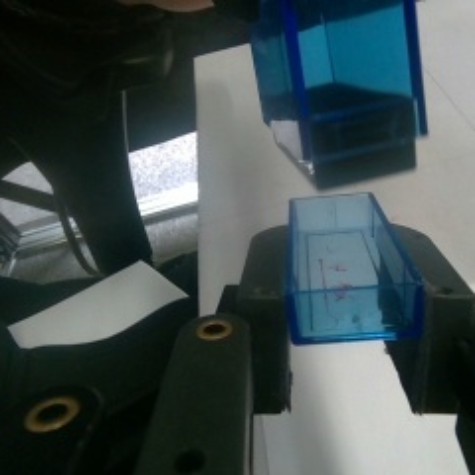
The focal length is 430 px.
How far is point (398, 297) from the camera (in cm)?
7.8
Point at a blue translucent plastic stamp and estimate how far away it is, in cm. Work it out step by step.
Pixel: (355, 284)
Opposite edges: (289, 270), (412, 265)
Size in pixels = sqrt((412 - 289)^2 + (270 - 265)^2) = 123 px
Real size: about 2.5 cm
Distance = focal length * real size / size in pixels = 430 * 2.5 / 123 = 8.7 cm
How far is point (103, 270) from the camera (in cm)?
47.8
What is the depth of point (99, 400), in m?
0.060
